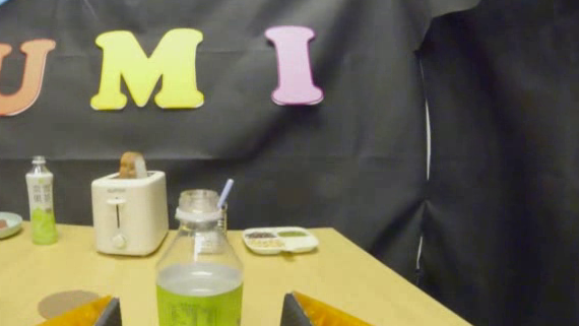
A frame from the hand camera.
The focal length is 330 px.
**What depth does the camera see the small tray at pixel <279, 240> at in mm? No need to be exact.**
roughly 659 millimetres

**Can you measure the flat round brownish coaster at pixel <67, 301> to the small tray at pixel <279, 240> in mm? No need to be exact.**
roughly 431 millimetres

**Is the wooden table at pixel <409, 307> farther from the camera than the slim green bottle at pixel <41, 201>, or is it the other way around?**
the slim green bottle

